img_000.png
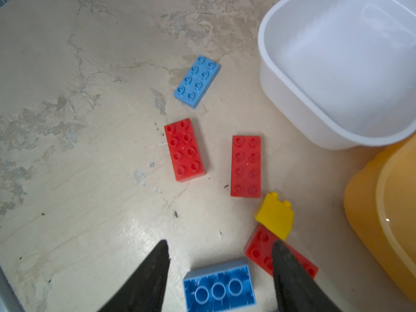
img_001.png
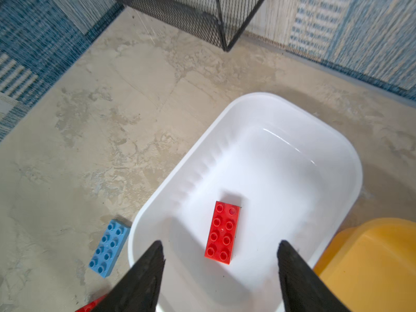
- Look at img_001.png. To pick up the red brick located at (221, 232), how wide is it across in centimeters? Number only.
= 3.1
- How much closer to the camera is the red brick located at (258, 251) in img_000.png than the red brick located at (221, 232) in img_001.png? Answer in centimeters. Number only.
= 4.4
